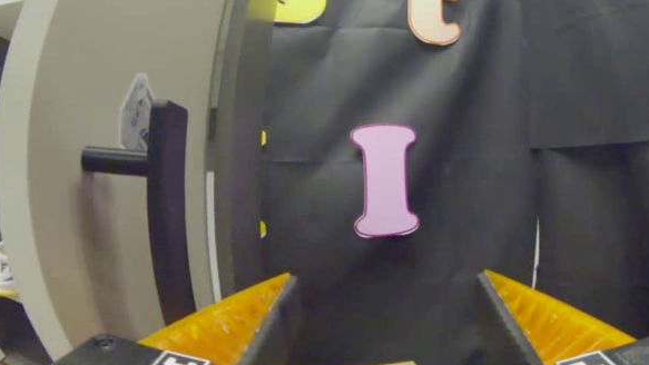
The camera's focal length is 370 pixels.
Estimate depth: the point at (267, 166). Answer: 0.832 m
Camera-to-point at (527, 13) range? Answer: 0.796 m
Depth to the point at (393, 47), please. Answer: 0.832 m
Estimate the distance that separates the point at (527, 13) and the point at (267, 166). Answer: 0.872 m
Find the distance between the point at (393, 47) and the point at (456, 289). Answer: 0.748 m
